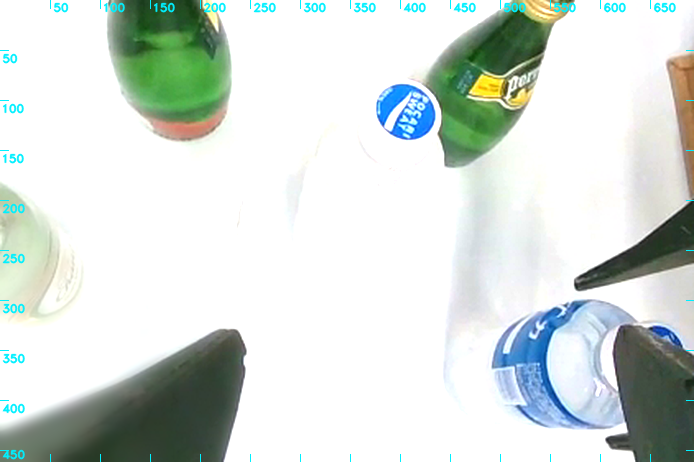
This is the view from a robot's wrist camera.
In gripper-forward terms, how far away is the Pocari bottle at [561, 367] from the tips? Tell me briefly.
About 69mm along the axis.

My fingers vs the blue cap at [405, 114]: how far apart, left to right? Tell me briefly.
That's 9mm left.

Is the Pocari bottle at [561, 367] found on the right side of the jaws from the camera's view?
Yes.

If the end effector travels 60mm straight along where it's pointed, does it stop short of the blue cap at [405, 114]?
Yes.

